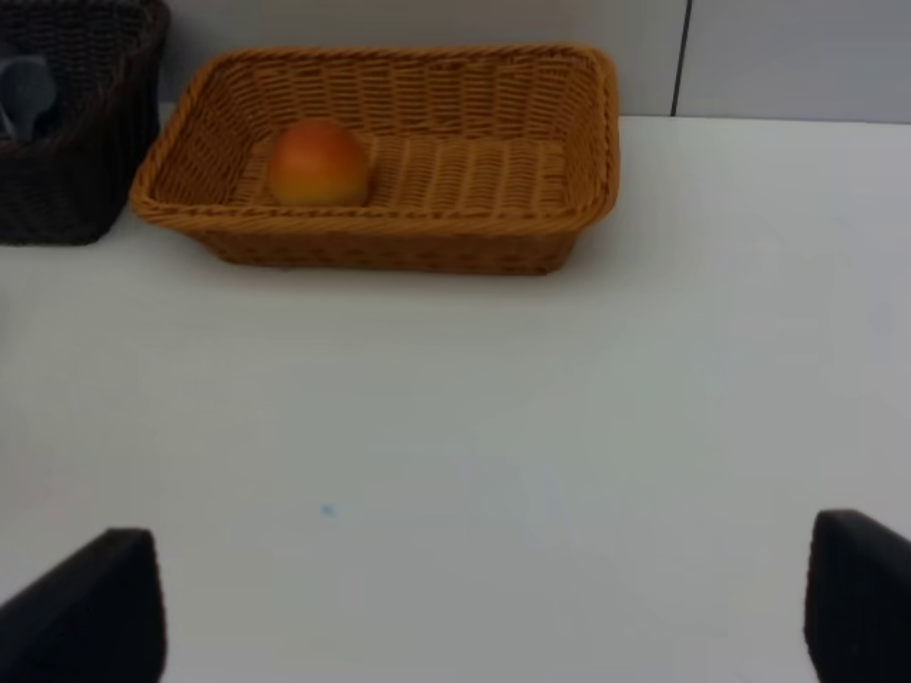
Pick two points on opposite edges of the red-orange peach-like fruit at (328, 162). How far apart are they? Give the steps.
True size ≈ 6.5 cm
Edges: (271, 162), (367, 162)
Size in the image = 367 - 271 = 96 px
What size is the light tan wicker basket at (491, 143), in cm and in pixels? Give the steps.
True size ≈ 30.0 cm
Edges: (147, 158), (618, 158)
Size in the image = 618 - 147 = 471 px
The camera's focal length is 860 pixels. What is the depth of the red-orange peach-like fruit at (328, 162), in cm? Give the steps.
Distance from the camera = focal length · true size / size in the image = 860 · 6.5 / 96 = 58.2 cm
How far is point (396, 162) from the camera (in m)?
0.65
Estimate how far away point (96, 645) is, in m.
0.10
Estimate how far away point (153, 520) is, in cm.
44.8
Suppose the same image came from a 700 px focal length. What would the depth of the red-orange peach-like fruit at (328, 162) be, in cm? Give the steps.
Distance from the camera = focal length · true size / size in the image = 700 · 6.5 / 96 = 47.4 cm
